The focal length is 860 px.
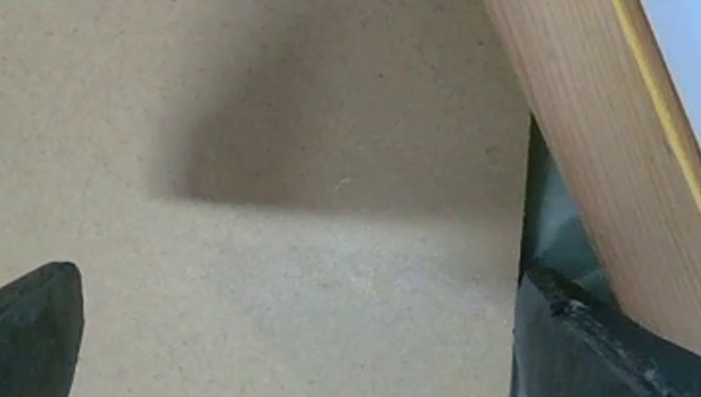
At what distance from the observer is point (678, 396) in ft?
0.286

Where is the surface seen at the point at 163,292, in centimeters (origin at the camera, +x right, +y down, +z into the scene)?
(-3.9, 2.0, 18.1)

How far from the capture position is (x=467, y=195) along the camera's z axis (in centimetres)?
15.0

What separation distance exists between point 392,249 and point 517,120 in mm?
34

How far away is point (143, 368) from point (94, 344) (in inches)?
0.52

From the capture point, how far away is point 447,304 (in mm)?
159

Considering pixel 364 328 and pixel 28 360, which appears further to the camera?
pixel 364 328

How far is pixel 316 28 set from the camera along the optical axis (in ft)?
0.483

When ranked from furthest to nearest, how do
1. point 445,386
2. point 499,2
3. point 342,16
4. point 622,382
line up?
point 445,386, point 342,16, point 499,2, point 622,382

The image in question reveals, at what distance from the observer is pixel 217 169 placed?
0.541ft

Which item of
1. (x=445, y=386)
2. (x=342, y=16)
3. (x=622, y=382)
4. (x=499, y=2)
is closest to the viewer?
(x=622, y=382)

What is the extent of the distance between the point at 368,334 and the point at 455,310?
0.019 meters

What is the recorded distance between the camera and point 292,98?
0.504 ft

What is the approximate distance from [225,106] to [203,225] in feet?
0.085

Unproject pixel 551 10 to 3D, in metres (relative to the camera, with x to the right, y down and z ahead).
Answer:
(0.027, -0.025, 0.115)

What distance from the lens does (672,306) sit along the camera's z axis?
0.126 meters

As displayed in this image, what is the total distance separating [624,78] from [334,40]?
52mm

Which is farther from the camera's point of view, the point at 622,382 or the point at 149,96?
the point at 149,96

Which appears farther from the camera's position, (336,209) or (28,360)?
(336,209)

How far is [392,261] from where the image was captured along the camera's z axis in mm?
159

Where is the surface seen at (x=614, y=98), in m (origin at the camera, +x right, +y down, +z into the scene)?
(0.036, -0.014, 0.117)

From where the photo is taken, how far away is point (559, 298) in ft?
0.402

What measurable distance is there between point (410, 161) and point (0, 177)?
0.304 ft
